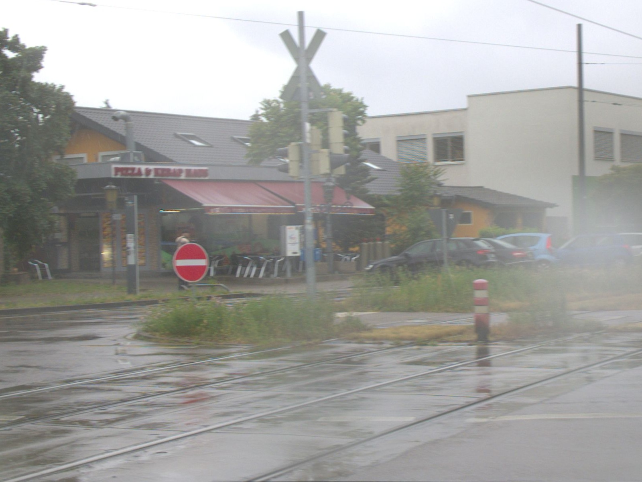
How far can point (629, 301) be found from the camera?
26.6m

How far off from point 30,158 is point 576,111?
1657 inches

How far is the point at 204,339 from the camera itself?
820 inches

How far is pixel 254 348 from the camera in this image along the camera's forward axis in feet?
61.2

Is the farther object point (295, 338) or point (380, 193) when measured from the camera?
point (380, 193)

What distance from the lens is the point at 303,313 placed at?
20160mm

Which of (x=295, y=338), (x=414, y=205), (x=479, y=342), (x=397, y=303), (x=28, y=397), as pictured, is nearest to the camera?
(x=28, y=397)

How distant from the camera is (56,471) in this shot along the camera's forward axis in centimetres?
904

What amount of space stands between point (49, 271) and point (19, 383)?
3111 centimetres

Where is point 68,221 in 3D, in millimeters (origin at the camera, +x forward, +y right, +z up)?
(41125, -7573, 564)

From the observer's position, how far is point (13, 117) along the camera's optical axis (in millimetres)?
37999

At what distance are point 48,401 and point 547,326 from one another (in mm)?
8983

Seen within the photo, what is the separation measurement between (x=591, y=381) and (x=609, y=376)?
12.8 inches

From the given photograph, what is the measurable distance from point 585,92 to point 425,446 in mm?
67294

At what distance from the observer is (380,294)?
25659mm

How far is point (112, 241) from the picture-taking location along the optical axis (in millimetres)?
57277

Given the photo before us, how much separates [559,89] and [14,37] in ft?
138

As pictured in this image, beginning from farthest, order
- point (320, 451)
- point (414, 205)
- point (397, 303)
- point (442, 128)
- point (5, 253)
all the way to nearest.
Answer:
point (442, 128) > point (414, 205) > point (5, 253) > point (397, 303) > point (320, 451)

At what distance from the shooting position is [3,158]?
3817 centimetres

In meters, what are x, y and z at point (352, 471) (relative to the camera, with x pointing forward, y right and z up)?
(8.62, 0.20, -1.43)

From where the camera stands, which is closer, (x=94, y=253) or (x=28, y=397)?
(x=28, y=397)

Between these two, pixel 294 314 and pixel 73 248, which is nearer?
pixel 294 314

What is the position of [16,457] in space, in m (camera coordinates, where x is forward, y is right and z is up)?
(9.58, -2.12, -1.50)
